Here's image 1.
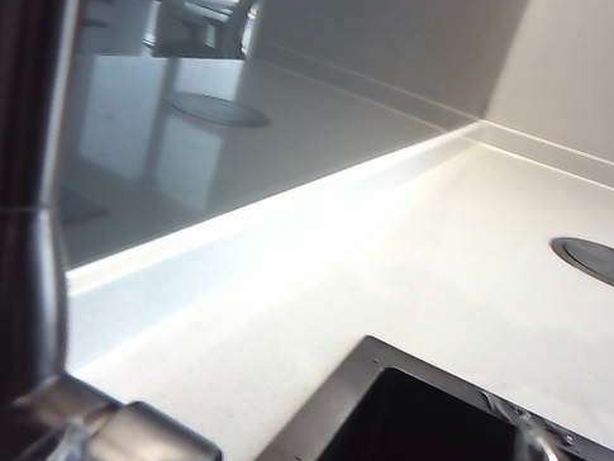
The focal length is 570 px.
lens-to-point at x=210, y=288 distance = 41.9cm.
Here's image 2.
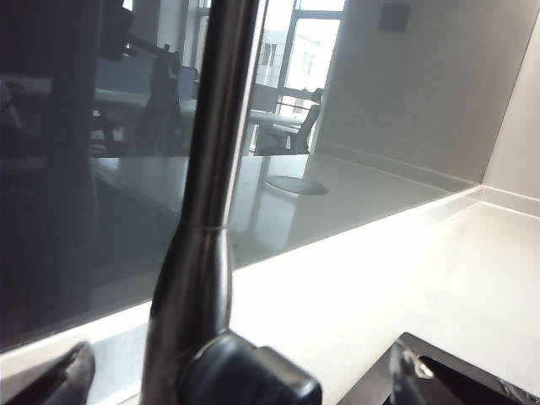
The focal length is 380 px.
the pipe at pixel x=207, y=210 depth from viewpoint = 17.8cm.
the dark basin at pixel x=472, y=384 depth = 33.7cm.
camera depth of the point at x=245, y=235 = 35.5cm.
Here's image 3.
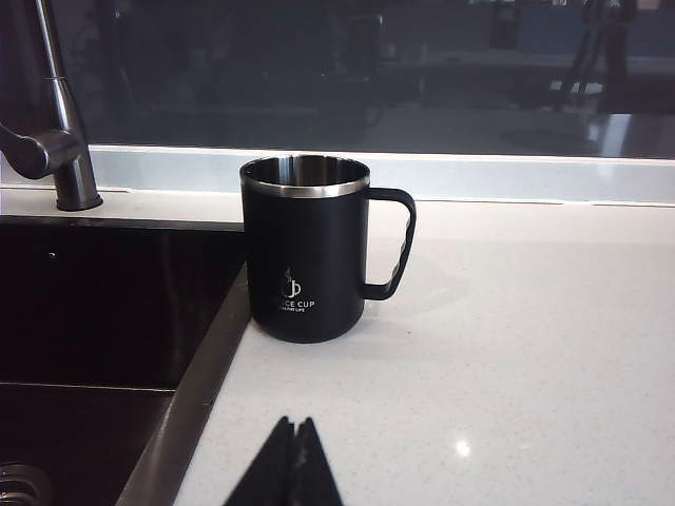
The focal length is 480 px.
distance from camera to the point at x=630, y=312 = 37.5cm.
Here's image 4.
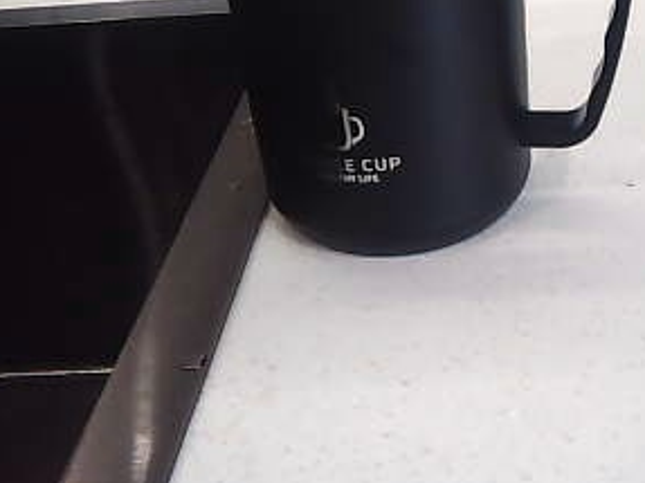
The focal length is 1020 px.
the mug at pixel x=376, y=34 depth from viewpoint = 25.5cm.
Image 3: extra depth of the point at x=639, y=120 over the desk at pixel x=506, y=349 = 24.8cm.
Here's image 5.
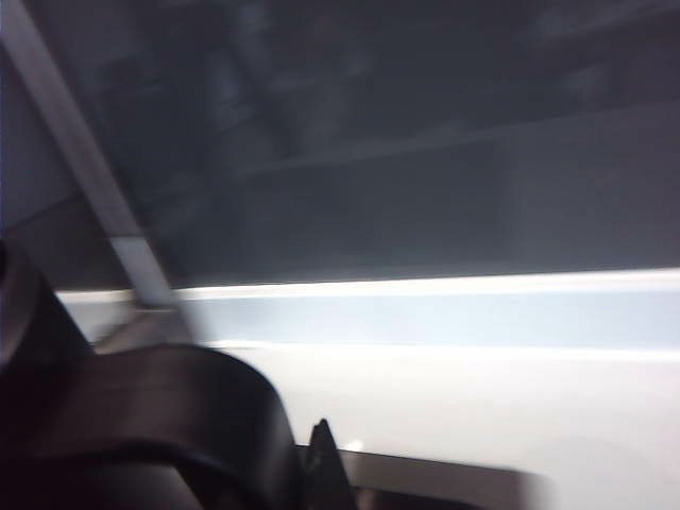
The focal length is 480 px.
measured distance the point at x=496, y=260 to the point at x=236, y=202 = 20.5cm.
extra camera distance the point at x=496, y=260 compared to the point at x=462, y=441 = 5.1cm.
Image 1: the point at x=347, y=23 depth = 49.1cm.
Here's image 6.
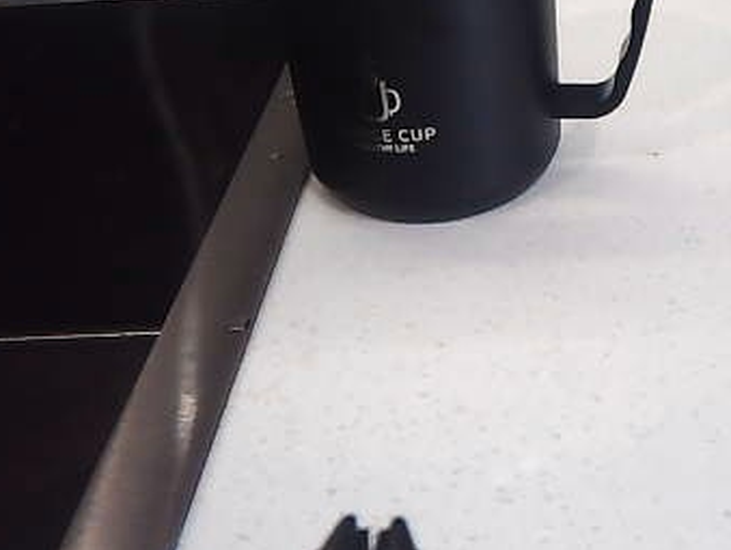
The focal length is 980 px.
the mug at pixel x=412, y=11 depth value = 25.2cm.
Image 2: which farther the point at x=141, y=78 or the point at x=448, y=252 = The point at x=448, y=252.
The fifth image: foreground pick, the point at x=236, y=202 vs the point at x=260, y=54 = The point at x=260, y=54.
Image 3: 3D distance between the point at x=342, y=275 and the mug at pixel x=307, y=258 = 2.6cm.
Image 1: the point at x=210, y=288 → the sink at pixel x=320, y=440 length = 15.3cm.
